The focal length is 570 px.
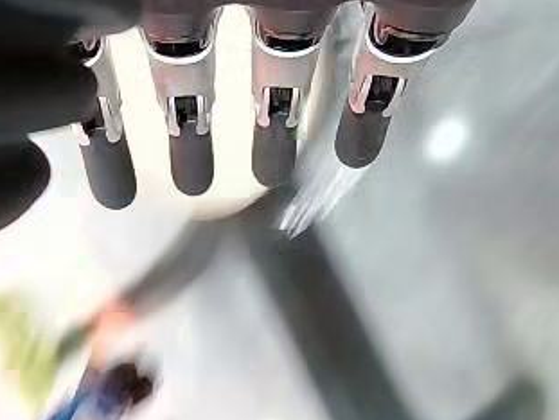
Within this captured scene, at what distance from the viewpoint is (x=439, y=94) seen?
743 millimetres

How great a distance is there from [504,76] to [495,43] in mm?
36

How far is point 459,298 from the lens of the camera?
0.82 meters

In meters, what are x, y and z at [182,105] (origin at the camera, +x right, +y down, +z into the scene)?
(-0.022, -0.023, 0.135)

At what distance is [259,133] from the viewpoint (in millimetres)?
167

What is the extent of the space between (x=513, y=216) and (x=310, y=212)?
0.42 meters

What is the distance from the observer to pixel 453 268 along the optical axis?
31.71 inches

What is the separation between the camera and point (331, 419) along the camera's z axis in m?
0.49

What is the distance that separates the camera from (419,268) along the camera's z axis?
83.4 centimetres

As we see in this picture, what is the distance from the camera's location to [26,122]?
0.06 m

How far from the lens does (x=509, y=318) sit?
30.93 inches

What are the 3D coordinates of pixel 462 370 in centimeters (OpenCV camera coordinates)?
(27.2, 24.0, 85.1)

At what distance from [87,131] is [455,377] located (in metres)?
0.85

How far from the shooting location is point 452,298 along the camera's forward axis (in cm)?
82.2

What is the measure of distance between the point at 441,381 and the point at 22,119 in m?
0.91

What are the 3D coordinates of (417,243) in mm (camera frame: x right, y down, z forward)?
(192, 50, 825)
